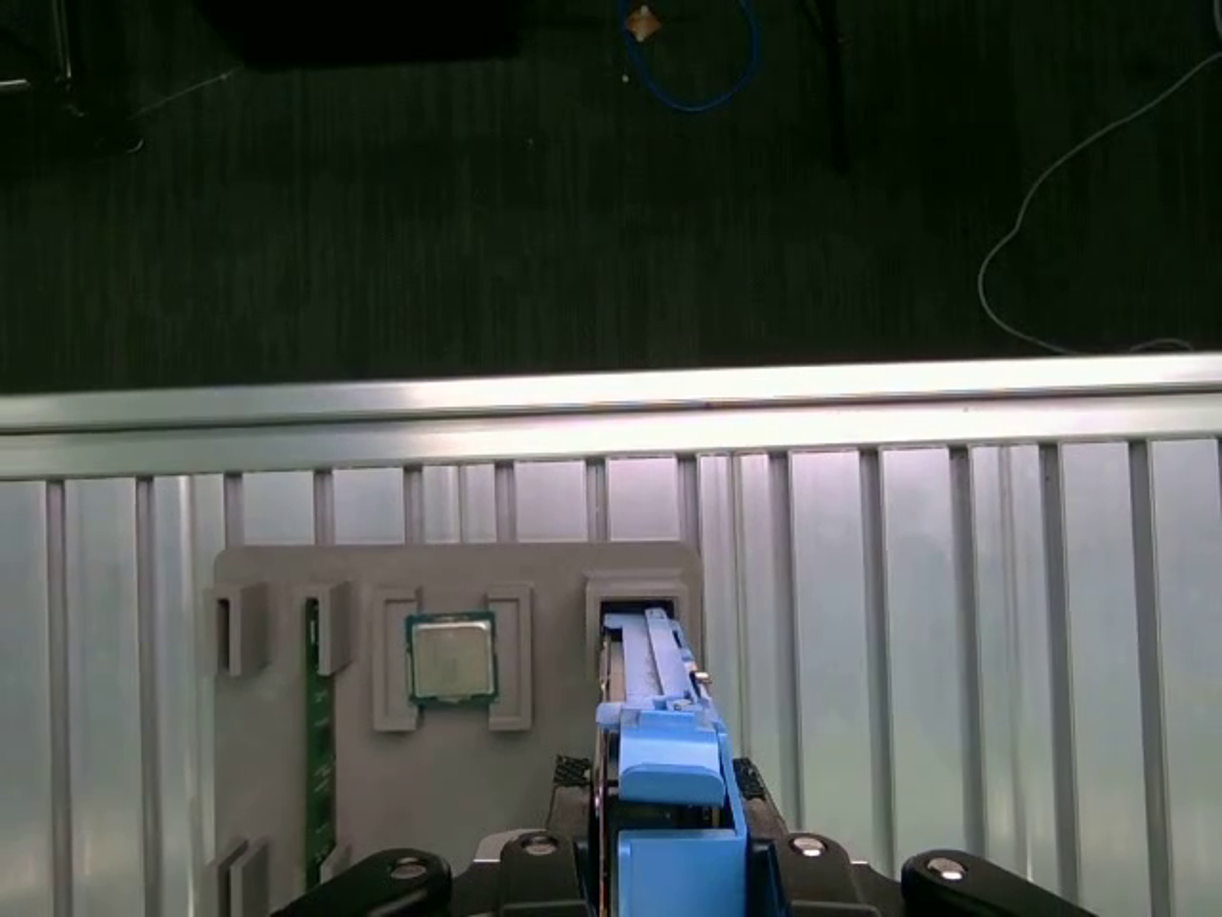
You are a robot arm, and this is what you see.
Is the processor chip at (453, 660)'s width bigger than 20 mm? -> Yes
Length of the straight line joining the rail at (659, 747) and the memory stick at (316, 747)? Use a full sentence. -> The direct distance between the rail at (659, 747) and the memory stick at (316, 747) works out to 214 mm.
